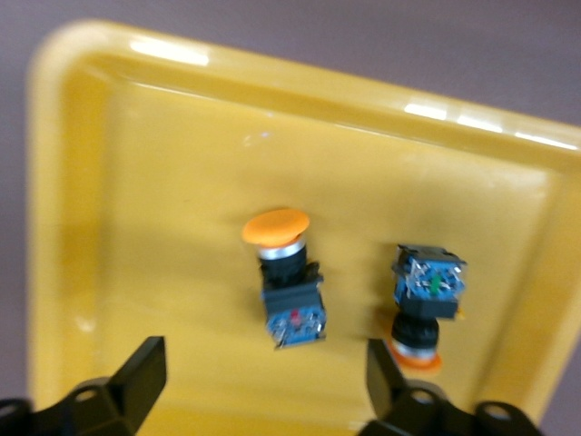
How wide should I open the fingers to get around the yellow button (millimetres)?
The estimated width of the yellow button is 37 millimetres.
At what distance from the camera does the yellow tray appear (millimetres)?
The picture puts the yellow tray at a depth of 206 millimetres.
